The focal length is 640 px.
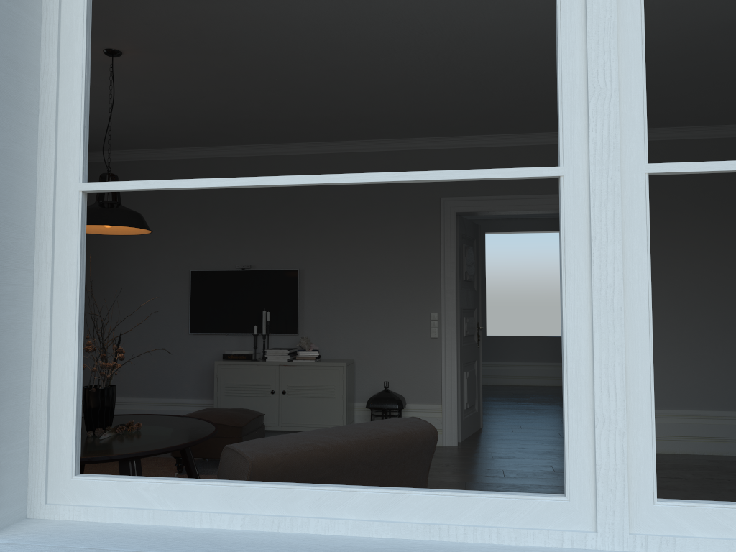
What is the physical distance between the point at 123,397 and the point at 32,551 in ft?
17.5

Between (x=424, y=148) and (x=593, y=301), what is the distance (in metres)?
4.78

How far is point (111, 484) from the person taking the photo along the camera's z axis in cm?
129

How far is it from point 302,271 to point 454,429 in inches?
77.9

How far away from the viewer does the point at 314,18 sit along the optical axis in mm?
3375

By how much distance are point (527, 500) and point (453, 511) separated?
0.14 meters

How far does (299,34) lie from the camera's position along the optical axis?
357cm

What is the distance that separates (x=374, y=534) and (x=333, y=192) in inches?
193

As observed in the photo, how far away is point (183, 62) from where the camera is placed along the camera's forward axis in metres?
3.97

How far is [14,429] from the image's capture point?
1.27 meters

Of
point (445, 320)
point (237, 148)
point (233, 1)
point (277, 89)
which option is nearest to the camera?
point (233, 1)

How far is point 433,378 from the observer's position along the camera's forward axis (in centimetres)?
567

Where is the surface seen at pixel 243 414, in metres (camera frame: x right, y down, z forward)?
(-0.92, 1.05, 4.68)

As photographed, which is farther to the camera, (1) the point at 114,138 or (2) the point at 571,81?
(1) the point at 114,138

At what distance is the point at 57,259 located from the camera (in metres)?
1.33

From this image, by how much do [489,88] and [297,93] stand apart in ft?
4.45

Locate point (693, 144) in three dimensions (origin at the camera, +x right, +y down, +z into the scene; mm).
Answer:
(2781, -1092, 5450)

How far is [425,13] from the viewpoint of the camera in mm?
3317

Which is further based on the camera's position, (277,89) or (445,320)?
(445,320)

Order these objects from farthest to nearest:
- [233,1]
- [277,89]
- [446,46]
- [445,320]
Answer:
[445,320] → [277,89] → [446,46] → [233,1]

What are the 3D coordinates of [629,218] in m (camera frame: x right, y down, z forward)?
(0.48, -0.10, 1.16)

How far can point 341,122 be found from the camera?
5.26 meters
